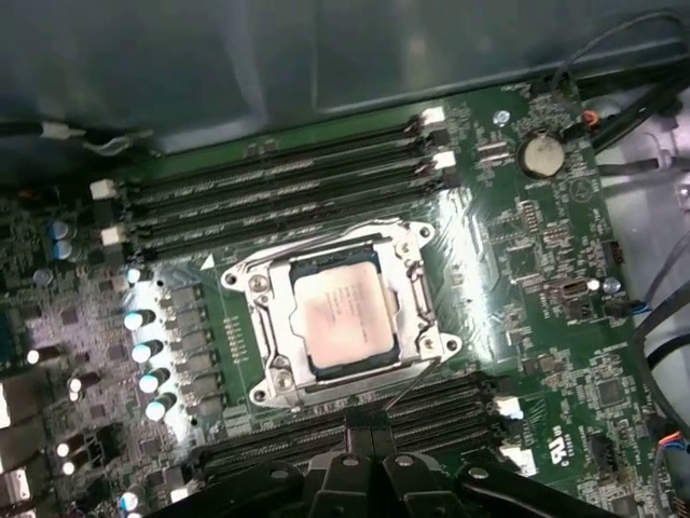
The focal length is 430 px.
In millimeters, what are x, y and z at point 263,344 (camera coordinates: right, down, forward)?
(-36, 37, 197)

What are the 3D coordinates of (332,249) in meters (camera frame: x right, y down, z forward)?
(-0.005, -0.006, 0.199)

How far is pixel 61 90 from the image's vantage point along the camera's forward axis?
0.436 ft

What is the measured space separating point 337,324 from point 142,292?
91 mm

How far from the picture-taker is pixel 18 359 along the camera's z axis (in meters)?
0.191

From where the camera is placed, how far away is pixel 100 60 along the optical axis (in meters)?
0.122

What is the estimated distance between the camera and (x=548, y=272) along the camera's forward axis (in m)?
0.212

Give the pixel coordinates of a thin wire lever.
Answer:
(409, 387)

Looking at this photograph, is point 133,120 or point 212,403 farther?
point 212,403

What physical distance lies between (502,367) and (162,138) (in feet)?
0.630

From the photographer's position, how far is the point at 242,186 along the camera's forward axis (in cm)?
19.8

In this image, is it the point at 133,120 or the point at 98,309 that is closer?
the point at 133,120

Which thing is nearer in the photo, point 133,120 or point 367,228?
point 133,120

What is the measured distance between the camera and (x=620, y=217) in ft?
0.758

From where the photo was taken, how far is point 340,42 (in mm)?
141

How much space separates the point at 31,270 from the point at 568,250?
256mm

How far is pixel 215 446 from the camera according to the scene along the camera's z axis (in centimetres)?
19.5

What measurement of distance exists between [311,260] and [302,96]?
71 millimetres

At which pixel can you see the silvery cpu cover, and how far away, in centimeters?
(283, 348), 19.5 centimeters
